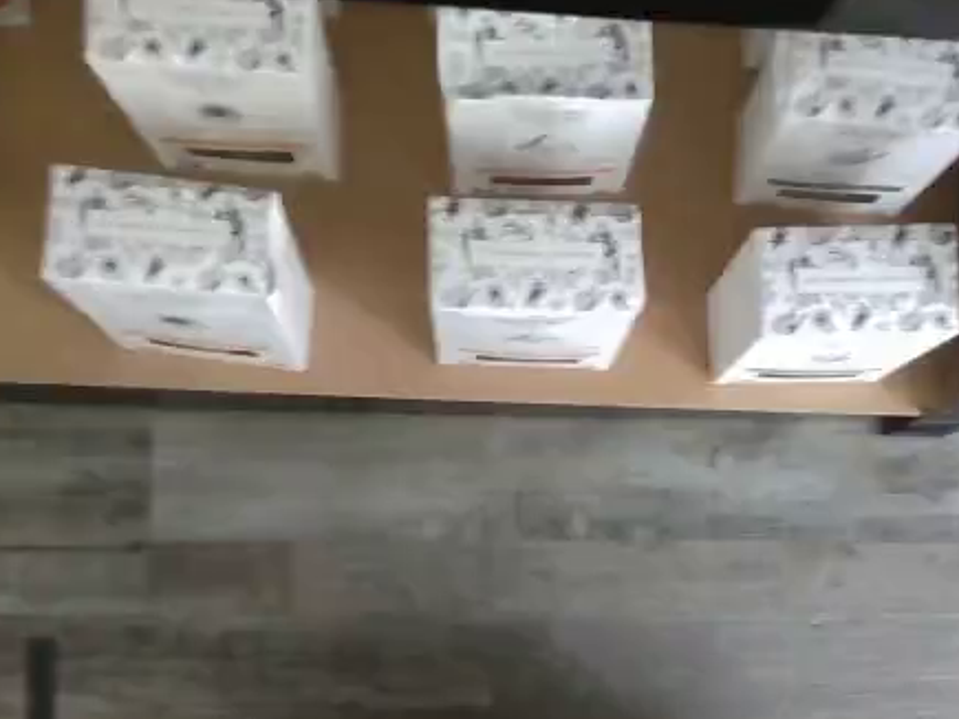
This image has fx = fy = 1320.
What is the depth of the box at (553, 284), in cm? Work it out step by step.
True size ≈ 12.2 cm
Edges: (430, 279), (643, 288)
Apparent size = sqrt((643 - 430)^2 + (288 - 279)^2) = 213 px
Depth = focal length * true size / apparent size = 1320 * 12.2 / 213 = 75.6 cm
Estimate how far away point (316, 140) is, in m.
0.873
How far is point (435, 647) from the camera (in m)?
0.987
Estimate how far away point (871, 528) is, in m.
1.028
